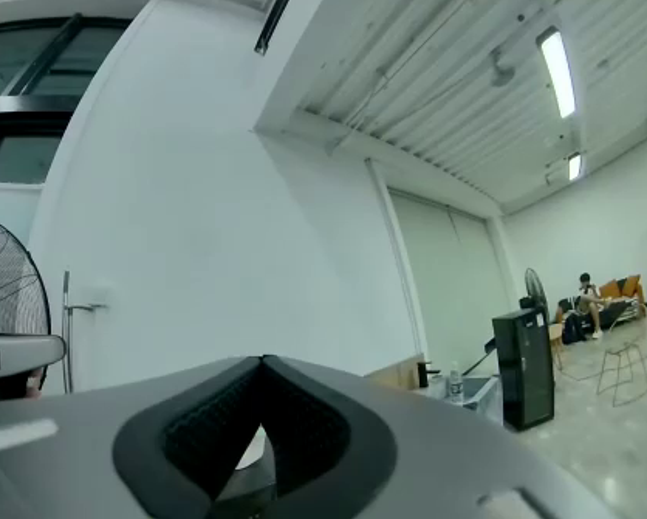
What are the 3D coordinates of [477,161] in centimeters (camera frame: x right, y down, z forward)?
(209.4, -122.9, 283.4)

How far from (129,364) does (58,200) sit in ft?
2.748

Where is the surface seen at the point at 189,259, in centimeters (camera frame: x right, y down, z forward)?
(-61.0, 0.6, 95.9)

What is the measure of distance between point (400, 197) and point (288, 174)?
1.555 m

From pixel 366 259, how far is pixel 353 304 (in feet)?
1.152

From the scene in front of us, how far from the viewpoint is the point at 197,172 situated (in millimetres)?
1096

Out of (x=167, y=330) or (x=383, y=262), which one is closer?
(x=167, y=330)

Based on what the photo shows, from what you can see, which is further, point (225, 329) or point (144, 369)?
point (225, 329)

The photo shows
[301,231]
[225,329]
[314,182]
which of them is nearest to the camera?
[225,329]

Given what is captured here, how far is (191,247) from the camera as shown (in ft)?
3.207

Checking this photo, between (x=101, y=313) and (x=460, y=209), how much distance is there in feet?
14.343

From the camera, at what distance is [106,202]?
76.9 centimetres

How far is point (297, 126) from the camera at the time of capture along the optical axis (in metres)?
1.587

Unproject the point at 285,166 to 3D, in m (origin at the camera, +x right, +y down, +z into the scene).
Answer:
(-0.238, -0.626, 1.490)

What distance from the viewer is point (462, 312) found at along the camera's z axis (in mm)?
2668

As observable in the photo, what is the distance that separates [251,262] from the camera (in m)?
1.146

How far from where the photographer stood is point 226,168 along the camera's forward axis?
121.8 cm

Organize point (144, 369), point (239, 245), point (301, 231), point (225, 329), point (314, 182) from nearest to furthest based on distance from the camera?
point (144, 369)
point (225, 329)
point (239, 245)
point (301, 231)
point (314, 182)

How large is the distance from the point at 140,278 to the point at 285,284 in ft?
2.354

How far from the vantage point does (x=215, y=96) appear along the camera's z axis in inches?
52.39

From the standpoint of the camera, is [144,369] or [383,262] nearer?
[144,369]

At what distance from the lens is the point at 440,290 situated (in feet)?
8.166

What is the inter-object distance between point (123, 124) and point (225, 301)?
3.867 feet
